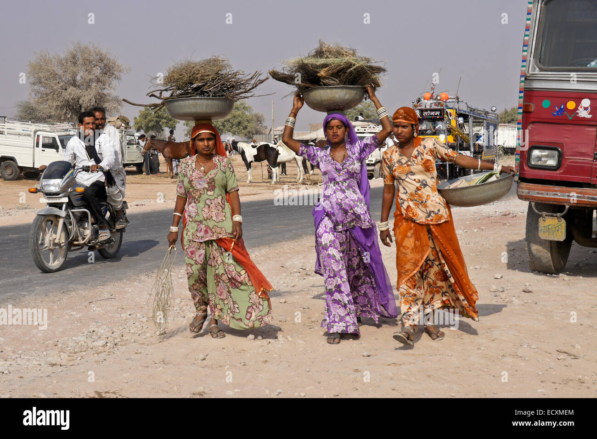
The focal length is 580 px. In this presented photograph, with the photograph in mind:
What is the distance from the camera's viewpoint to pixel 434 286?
480 cm

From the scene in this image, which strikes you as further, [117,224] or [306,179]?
[306,179]

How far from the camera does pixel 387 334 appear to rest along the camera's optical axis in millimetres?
4957

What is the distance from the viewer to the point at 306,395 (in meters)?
3.59

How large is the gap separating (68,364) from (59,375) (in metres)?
0.35

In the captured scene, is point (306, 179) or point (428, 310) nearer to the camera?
point (428, 310)

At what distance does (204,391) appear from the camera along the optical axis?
368 cm

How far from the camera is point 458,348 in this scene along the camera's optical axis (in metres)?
4.48

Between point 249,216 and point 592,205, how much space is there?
848 centimetres

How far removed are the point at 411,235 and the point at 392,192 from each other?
0.44m

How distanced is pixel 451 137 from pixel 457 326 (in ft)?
63.7

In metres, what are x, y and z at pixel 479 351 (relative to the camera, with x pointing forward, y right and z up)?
(4.36, 1.35, -0.99)

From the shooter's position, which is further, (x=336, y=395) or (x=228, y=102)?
(x=228, y=102)

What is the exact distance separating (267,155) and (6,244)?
655 inches

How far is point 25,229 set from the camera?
37.6 ft

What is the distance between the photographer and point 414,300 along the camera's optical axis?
4.70 m

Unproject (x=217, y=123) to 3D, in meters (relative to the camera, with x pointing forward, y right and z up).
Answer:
(69.56, -9.68, 11.43)

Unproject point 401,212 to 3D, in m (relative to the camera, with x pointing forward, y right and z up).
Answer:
(4.74, 0.84, 0.06)

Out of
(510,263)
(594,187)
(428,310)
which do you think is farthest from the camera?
(510,263)

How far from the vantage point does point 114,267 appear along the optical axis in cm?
795

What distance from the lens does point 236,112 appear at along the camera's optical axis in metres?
75.4

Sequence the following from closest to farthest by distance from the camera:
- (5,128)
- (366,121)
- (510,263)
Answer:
(510,263)
(5,128)
(366,121)

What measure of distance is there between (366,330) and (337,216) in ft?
3.51
